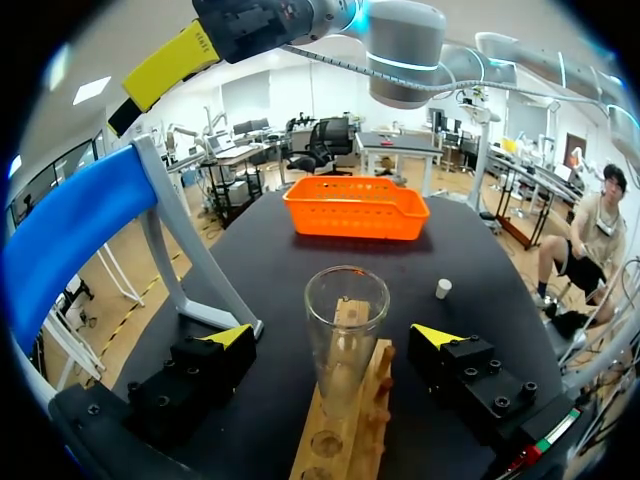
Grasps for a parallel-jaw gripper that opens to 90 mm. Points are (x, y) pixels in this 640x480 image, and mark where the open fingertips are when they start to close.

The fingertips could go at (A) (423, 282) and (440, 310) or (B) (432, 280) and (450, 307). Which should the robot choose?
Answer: B

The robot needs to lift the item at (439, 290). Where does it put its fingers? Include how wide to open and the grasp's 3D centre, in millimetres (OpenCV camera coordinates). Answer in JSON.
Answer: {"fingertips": [[429, 287], [453, 298]], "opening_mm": 43, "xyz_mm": [174, 68, 297]}

